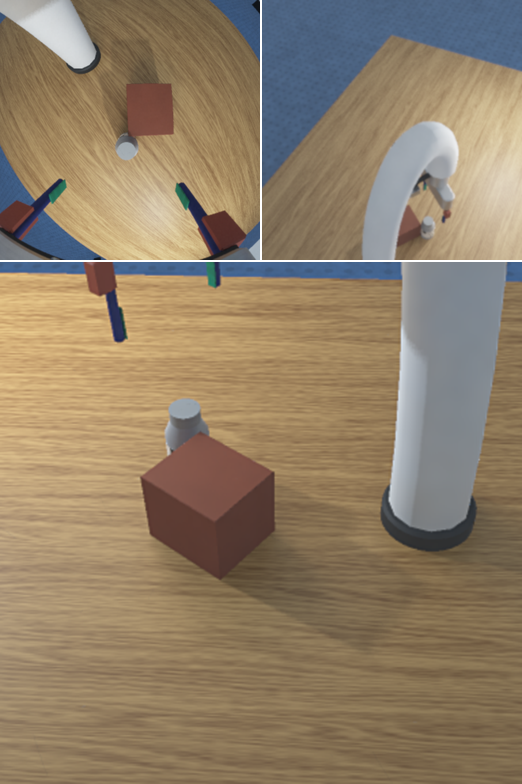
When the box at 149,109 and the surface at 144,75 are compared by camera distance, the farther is the surface at 144,75.
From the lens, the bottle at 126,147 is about 20 centimetres away.
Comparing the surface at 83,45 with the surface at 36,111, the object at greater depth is the surface at 36,111.
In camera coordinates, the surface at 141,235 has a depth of 32 centimetres.
